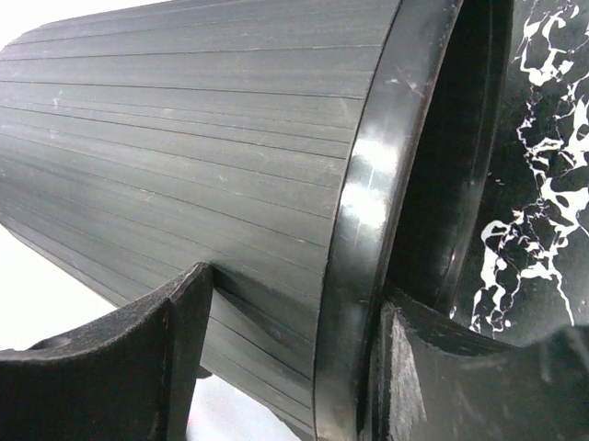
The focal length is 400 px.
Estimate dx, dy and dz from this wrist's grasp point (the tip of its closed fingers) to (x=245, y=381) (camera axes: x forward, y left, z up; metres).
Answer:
(0.006, 0.014, -0.045)

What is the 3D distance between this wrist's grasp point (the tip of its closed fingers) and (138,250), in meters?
0.06

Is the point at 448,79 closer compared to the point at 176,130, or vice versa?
the point at 176,130

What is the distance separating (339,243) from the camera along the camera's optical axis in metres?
0.10

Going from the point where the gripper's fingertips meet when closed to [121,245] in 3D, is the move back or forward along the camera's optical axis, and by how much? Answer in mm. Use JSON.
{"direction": "forward", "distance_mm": 23}

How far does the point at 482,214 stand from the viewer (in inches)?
11.38

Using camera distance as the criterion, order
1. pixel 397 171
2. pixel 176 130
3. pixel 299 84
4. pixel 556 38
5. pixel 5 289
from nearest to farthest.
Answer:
pixel 397 171 < pixel 299 84 < pixel 176 130 < pixel 556 38 < pixel 5 289

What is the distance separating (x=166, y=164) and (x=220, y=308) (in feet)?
0.18

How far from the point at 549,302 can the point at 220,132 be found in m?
0.25

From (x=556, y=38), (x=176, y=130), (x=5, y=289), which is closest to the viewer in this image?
(x=176, y=130)

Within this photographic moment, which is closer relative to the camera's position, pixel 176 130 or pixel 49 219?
pixel 176 130

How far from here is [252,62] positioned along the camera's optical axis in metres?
0.13

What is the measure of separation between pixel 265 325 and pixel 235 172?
50 mm

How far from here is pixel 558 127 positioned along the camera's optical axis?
0.24 metres

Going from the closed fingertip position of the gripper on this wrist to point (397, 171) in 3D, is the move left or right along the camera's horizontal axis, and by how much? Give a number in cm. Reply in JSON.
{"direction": "right", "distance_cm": 3.0}

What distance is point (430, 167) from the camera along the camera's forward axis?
22.6cm

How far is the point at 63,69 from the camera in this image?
19.9 cm

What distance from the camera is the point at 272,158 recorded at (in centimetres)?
11.7

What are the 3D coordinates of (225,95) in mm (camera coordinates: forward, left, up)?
(131, 22, 41)

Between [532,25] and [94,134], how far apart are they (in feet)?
0.87

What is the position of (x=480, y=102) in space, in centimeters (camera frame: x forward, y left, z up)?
(20.4, -9.6, 6.1)

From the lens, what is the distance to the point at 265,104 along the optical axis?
0.12 meters

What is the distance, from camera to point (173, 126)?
144 mm

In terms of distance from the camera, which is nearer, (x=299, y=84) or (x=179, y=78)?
(x=299, y=84)

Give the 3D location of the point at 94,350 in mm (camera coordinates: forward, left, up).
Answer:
(66, 33, -21)

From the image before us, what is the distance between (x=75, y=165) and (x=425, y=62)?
0.516ft

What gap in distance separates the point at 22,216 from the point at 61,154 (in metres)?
0.06
